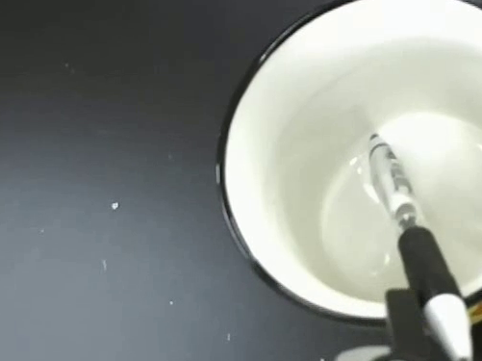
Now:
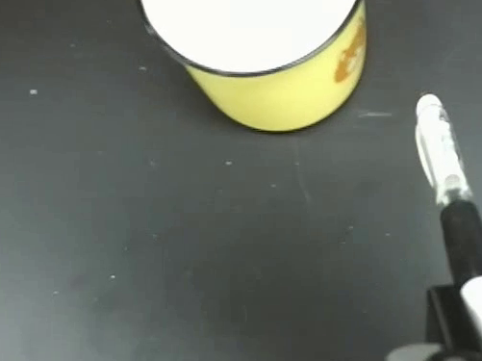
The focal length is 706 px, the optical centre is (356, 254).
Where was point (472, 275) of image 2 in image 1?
moved
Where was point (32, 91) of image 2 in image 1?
[115, 205]
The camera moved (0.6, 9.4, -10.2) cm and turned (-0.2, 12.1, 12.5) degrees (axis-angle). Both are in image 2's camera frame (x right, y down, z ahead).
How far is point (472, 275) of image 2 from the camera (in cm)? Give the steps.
In image 1: it moved, so can't triangulate
Depth by eye ≈ 16.5 cm
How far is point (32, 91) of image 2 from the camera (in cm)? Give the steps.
In image 1: (115, 205)
Lens distortion: small
With the camera's turn undone = (115, 205) rotated by (0.2, -12.1, -12.5) degrees = (-72, 274)
Parallax in y = 274 − 91 = 183 px
Pixels from centre = 274 − 254 = 20 px
Depth = (focal length × move down − pixels from centre × move ahead) / parallax = (706 × 9.4 − 20 × (-10.2)) / 183 = (6636.4 − (-204)) / 183 = 6840.4 / 183 = 37.4 cm
